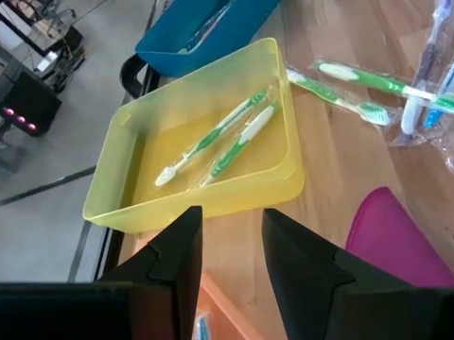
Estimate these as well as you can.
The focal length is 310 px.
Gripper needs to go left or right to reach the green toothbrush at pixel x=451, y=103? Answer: right
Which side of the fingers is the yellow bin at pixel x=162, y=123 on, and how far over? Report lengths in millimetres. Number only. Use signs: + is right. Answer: -83
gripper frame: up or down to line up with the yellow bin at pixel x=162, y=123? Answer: down
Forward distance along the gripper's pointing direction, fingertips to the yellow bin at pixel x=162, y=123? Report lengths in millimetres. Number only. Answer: 369
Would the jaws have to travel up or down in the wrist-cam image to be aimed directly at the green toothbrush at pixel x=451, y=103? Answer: up
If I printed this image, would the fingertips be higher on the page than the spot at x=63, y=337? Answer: yes
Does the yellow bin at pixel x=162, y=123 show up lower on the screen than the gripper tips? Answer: no
